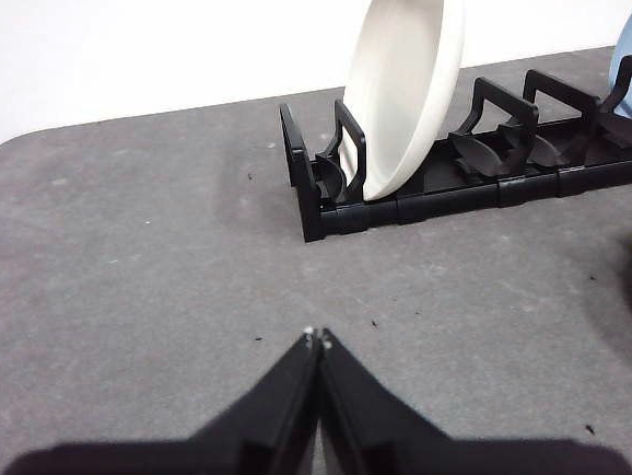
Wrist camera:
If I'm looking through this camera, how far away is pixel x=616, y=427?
The depth is 9.2 in.
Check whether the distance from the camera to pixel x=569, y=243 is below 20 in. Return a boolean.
true
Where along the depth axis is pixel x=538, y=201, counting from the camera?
That's 16.3 in.
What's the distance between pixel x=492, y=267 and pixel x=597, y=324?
3.0 in or so.
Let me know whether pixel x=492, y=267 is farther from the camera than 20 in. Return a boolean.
false
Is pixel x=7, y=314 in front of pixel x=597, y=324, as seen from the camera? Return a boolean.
false
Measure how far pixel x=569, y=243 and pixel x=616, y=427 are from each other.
Roughly 6.2 in in a straight line.
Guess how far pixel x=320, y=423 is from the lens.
4.6 in, roughly.
